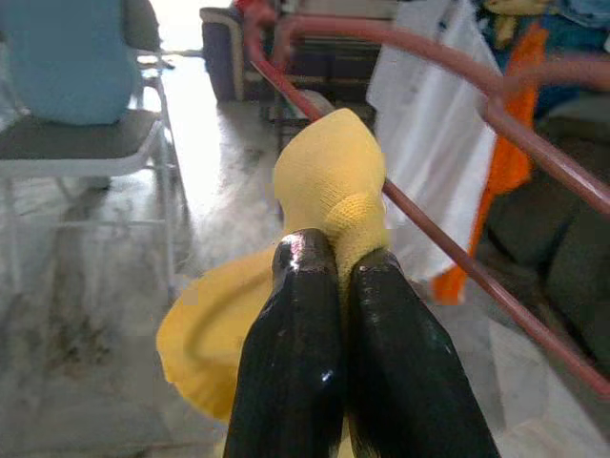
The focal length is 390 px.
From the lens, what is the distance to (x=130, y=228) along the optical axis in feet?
4.08

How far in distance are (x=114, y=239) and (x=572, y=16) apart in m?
1.47

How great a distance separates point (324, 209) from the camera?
0.09m

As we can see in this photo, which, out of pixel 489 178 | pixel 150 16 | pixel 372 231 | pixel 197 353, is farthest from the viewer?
pixel 150 16

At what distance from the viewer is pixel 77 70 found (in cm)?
91.2

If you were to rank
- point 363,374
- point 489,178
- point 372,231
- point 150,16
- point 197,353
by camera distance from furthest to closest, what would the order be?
1. point 150,16
2. point 489,178
3. point 197,353
4. point 372,231
5. point 363,374

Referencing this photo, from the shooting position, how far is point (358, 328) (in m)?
0.07

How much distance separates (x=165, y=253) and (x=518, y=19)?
4.151 ft

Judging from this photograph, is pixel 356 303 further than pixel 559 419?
No

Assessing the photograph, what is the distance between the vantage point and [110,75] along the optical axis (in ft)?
3.05

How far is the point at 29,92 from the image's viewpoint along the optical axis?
916 mm

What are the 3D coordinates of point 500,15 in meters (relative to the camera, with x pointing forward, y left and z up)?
(1.177, -0.587, 0.648)

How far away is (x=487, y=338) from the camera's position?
102.0cm

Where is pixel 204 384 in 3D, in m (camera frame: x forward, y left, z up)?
(0.116, 0.032, -0.047)

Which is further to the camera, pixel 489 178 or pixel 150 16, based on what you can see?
pixel 150 16

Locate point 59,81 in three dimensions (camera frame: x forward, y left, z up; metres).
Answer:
(0.914, 0.595, 0.348)

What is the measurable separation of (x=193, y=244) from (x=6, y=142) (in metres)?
0.53

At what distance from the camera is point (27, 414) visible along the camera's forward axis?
0.81 m

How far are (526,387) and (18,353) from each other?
46.80 inches

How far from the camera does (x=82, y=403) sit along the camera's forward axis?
826 millimetres

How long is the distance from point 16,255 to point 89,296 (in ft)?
0.88

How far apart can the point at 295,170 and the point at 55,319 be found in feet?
3.53

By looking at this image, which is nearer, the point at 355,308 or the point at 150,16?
the point at 355,308
